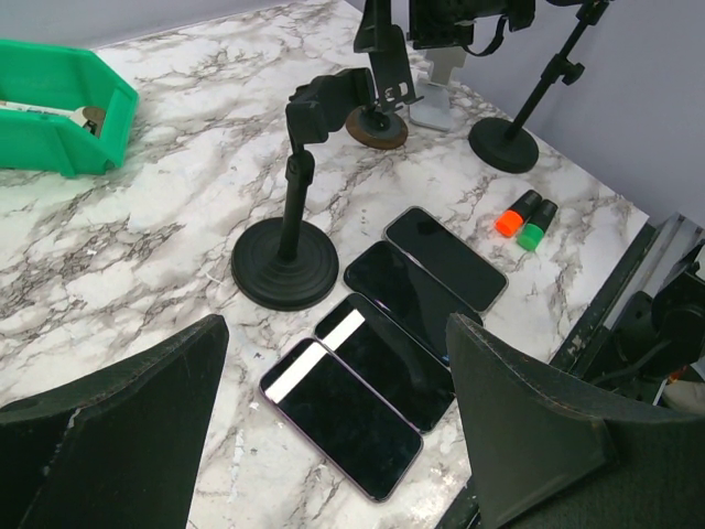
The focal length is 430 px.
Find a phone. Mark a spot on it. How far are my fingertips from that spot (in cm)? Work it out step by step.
Where the fingertips would meet: pixel (336, 324), depth ≈ 14.9 cm
Phone: pixel (334, 408), depth ≈ 38.1 cm
Forward = object depth - fingertip depth = 38.1 - 14.9 = 23.2 cm
Right of the fingertips ≈ -1.3 cm
Down from the fingertips ≈ 10.3 cm
Straight-line distance = √(forward² + right² + down²) = √(23.2² + (-1.3)² + 10.3²) = 25.4 cm
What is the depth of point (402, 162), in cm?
60.0
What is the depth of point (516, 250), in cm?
55.2
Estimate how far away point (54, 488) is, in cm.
6.4
